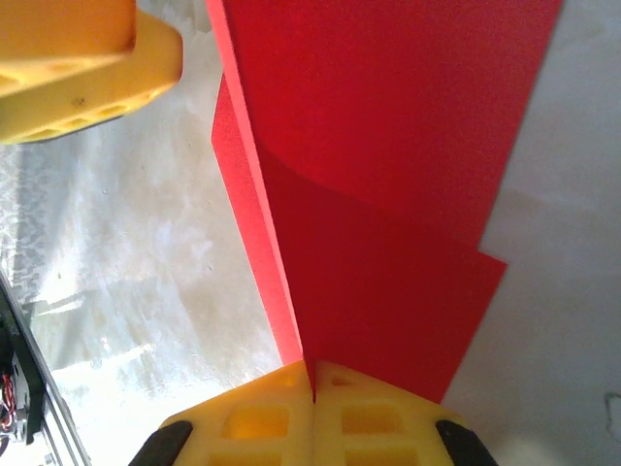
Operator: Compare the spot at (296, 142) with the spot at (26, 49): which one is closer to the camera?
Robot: spot at (26, 49)
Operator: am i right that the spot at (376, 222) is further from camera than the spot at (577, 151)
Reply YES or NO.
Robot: YES
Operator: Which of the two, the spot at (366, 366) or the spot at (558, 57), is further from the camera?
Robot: spot at (366, 366)
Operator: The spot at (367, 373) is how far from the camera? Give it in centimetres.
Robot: 9
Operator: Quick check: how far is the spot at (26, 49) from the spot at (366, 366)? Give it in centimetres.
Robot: 9
